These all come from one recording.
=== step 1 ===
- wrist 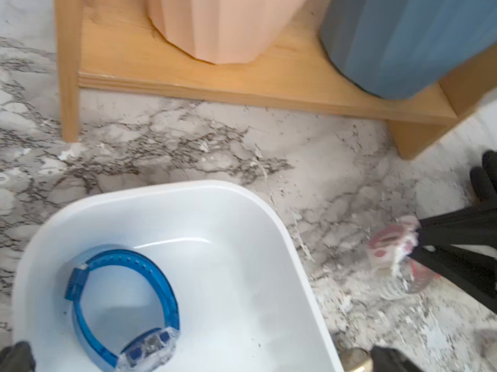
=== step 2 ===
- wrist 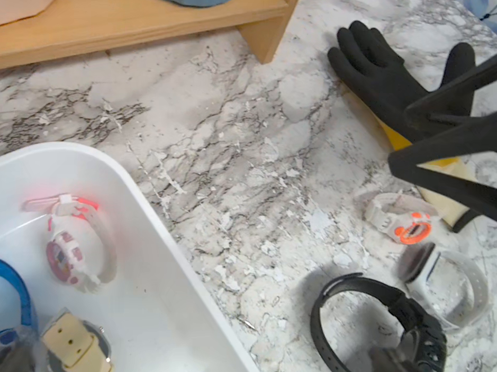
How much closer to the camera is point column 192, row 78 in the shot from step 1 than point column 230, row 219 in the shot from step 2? 43 millimetres.
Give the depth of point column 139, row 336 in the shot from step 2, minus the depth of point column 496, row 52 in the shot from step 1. -99 millimetres.
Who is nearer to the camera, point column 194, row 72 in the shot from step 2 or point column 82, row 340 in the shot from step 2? Point column 82, row 340 in the shot from step 2.
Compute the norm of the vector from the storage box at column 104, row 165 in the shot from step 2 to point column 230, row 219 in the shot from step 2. 118 millimetres.
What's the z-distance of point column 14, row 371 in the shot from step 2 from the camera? 88 millimetres.
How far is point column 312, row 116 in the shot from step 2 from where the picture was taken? 384 millimetres.
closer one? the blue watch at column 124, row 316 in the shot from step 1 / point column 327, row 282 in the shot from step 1 The blue watch at column 124, row 316 in the shot from step 1.
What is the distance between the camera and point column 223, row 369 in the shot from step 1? 251 millimetres.
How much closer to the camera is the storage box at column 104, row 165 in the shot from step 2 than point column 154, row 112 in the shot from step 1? 107 millimetres.
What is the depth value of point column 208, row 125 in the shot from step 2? 334 millimetres.
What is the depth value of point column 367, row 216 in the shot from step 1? 370 millimetres.
